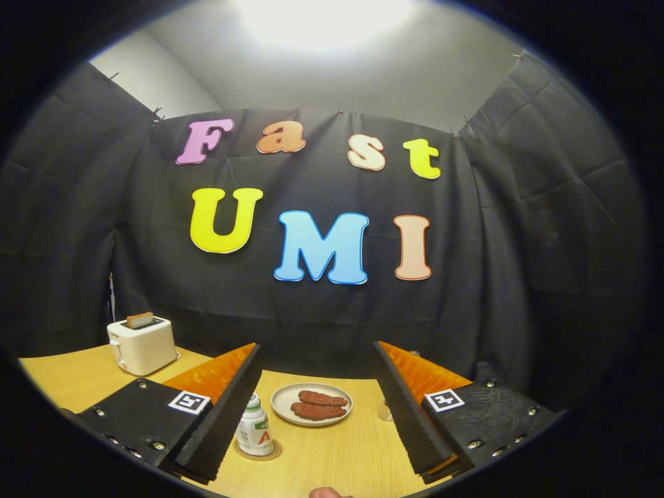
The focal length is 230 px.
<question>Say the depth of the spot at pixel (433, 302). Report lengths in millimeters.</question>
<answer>822 mm</answer>
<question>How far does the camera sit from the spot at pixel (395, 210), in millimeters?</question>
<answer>880 mm</answer>
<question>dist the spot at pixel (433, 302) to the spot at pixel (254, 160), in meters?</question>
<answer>1.005 m</answer>
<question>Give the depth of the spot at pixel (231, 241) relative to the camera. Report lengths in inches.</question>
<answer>32.0 in</answer>
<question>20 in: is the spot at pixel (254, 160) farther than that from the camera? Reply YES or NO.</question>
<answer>YES</answer>
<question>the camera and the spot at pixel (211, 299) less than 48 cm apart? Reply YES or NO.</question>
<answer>NO</answer>
